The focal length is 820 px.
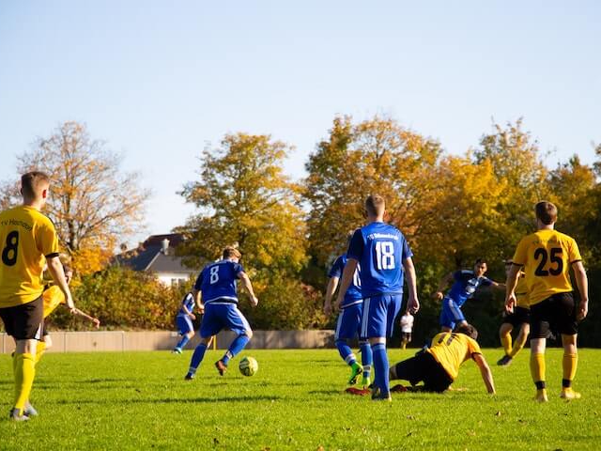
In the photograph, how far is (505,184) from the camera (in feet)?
149

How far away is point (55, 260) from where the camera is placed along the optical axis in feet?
25.5

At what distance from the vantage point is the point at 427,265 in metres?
46.5

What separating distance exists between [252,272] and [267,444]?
38410 millimetres

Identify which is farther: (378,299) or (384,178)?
(384,178)

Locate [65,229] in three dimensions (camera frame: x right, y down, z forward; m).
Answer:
(-11.51, 0.21, 40.50)

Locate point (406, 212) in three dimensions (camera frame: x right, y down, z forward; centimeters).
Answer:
(559, -67, 4357)

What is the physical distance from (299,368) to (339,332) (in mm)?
3899

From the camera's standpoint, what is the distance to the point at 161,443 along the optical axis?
6.30 m

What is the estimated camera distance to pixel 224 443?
6319 mm

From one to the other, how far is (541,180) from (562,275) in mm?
42796

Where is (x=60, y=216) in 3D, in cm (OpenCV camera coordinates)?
(-1158, -43, 3993)

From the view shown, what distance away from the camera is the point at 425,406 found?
8.56m

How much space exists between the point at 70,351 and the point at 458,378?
21.6 m

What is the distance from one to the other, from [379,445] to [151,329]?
34074 mm

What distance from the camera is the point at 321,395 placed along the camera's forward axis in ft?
33.0

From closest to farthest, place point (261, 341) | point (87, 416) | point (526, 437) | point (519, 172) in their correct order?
point (526, 437), point (87, 416), point (261, 341), point (519, 172)

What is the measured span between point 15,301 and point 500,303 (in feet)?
122

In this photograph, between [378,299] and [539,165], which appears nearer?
[378,299]

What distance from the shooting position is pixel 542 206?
31.0 feet

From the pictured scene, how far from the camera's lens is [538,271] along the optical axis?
30.8ft

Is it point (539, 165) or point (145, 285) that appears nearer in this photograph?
point (145, 285)

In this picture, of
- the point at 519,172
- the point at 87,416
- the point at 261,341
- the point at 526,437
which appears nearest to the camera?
the point at 526,437
